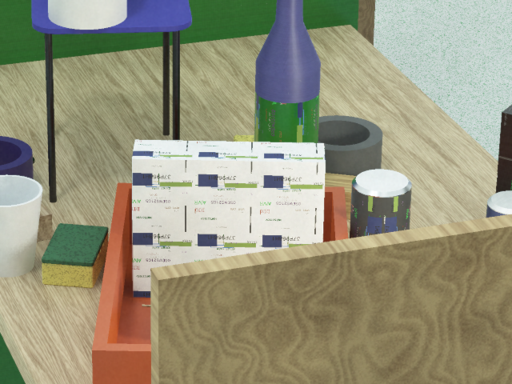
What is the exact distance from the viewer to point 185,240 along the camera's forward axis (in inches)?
88.39

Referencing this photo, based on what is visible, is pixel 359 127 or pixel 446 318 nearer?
pixel 446 318

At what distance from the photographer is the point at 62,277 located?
7.536ft

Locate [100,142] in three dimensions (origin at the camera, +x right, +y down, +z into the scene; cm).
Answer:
(-19.9, -6.4, 265.3)

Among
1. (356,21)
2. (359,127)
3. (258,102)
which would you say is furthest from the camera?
(356,21)

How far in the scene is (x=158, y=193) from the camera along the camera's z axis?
2.223 m

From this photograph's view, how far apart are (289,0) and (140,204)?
1.036 ft

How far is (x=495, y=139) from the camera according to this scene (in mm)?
4248

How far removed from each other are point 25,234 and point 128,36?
2.252 ft

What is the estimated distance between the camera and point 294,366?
5.414 ft

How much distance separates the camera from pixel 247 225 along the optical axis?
2.238 m

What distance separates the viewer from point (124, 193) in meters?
2.348

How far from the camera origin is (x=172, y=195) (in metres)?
2.224

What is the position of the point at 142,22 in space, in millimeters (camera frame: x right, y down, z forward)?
(-132, -197, 2397)

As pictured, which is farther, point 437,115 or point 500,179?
point 437,115

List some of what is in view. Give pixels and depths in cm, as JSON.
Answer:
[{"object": "box", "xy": [222, 201], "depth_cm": 222.7}]

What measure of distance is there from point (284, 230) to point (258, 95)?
0.236 meters

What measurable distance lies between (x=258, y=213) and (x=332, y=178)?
0.878 ft
